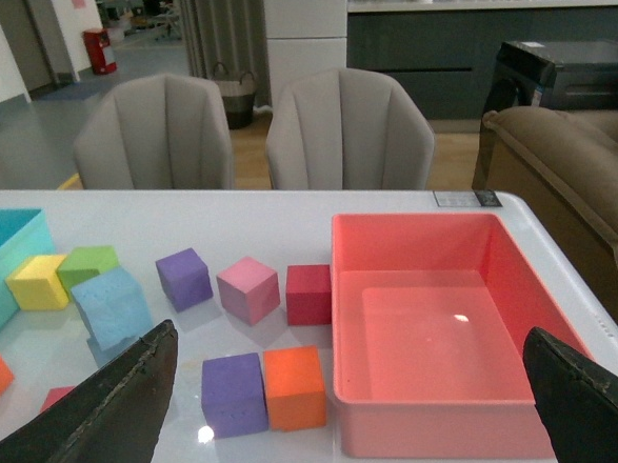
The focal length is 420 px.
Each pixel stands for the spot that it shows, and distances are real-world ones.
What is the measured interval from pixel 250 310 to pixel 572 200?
0.975m

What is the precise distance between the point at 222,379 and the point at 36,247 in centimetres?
42.7

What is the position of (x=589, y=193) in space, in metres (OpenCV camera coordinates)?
(0.719, -0.099, 1.058)

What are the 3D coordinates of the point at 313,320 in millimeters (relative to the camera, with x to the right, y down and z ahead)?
(6, 122, 569)

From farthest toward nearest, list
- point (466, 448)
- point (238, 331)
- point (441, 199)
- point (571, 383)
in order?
1. point (441, 199)
2. point (238, 331)
3. point (466, 448)
4. point (571, 383)

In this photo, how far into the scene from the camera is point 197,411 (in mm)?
466

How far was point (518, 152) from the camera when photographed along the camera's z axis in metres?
1.444

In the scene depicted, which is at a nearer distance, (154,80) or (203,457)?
(203,457)

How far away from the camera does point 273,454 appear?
1.380 ft

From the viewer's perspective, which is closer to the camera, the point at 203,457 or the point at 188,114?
the point at 203,457

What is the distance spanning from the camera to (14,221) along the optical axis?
2.242ft

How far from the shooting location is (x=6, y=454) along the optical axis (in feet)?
0.199

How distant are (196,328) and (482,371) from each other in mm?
377

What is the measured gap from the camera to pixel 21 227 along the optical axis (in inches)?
26.98

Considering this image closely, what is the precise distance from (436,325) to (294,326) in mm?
194

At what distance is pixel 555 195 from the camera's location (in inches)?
48.21

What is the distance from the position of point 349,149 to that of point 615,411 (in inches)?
45.90

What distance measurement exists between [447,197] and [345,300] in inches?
16.11

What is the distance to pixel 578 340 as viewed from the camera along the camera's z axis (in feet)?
1.305

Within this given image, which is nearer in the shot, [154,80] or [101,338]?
[101,338]

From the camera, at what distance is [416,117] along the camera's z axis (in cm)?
111.8

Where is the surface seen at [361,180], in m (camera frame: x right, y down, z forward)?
(0.155, -0.149, 1.237)

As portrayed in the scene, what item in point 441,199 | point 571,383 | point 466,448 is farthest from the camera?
point 441,199
